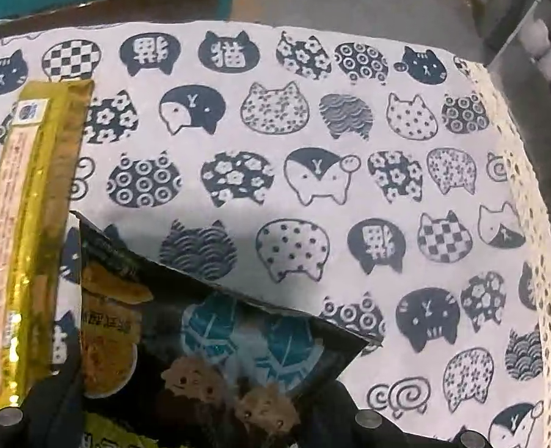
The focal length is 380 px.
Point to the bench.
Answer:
[389, 221]

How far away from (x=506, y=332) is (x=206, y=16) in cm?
43.8

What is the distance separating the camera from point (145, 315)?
9.0cm

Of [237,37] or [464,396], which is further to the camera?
[237,37]

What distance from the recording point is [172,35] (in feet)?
0.722

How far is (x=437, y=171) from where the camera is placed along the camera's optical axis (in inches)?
9.54

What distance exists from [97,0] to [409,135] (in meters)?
0.335

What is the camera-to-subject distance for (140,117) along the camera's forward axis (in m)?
0.211

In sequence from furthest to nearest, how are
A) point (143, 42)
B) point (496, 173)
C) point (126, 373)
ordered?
point (496, 173), point (143, 42), point (126, 373)

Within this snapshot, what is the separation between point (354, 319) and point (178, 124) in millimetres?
150

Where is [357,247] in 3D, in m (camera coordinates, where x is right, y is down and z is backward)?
(0.047, 0.013, -0.214)

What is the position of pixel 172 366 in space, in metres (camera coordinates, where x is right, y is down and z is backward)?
(-0.025, 0.036, -0.088)

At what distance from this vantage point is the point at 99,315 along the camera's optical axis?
0.090 m

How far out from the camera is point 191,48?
22.2 cm

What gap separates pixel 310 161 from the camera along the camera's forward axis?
0.225 m

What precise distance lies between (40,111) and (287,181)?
0.144m

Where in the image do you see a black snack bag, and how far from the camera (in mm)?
(204, 374), 87 mm

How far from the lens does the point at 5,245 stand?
13.9 cm

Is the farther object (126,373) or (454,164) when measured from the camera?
(454,164)
